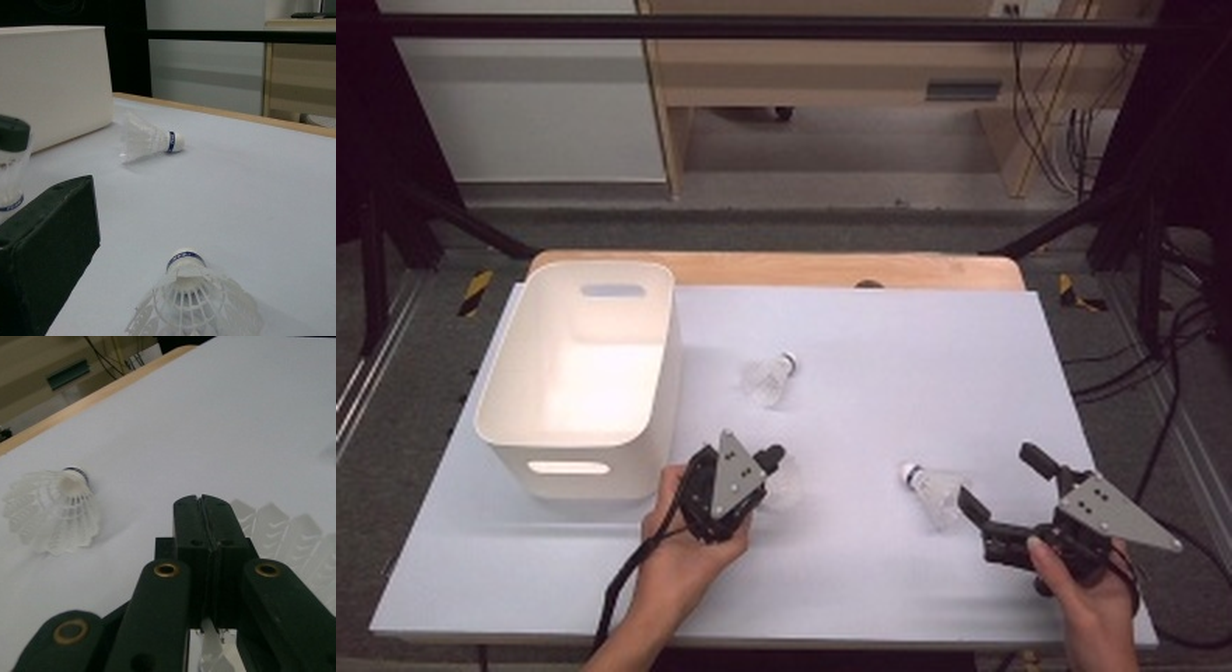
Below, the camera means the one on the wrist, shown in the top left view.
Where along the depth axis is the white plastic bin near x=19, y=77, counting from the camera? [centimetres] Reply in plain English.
The camera is separated from the white plastic bin near x=19, y=77 by 37.7cm.
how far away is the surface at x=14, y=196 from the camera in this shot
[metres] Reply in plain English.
From where the picture was taken, the surface at x=14, y=196 is about 0.291m away.
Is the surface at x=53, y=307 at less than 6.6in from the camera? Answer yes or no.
yes
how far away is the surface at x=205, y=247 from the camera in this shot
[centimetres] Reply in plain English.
From the viewpoint of this photo, the surface at x=205, y=247 is 23.3cm away.
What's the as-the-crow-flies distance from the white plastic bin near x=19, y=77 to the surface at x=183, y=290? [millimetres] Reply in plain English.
The distance separating the white plastic bin near x=19, y=77 and the surface at x=183, y=290 is roughly 318mm.
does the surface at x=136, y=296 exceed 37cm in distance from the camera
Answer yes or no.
no
